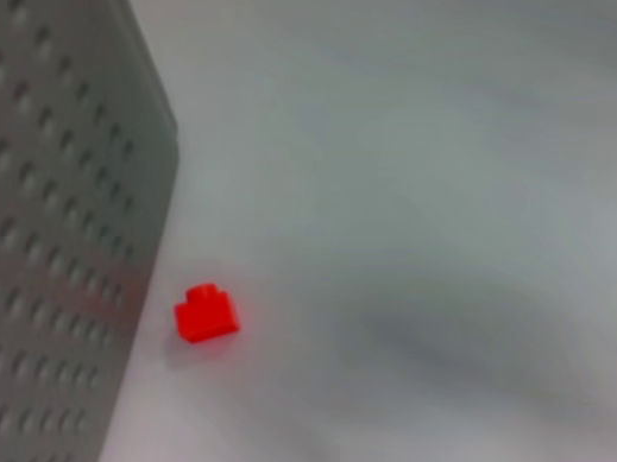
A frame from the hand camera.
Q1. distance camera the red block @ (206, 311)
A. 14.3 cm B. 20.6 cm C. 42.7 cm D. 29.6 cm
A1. B. 20.6 cm

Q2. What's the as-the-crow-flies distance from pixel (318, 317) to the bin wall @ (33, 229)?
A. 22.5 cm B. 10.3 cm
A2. B. 10.3 cm

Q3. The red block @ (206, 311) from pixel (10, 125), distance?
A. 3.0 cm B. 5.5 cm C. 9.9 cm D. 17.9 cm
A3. C. 9.9 cm

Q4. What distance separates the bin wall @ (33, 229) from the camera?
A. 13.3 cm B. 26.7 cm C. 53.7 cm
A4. A. 13.3 cm

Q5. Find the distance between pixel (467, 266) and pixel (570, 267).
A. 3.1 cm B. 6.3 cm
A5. A. 3.1 cm

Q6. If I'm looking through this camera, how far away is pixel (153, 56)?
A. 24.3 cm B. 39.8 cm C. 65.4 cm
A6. A. 24.3 cm

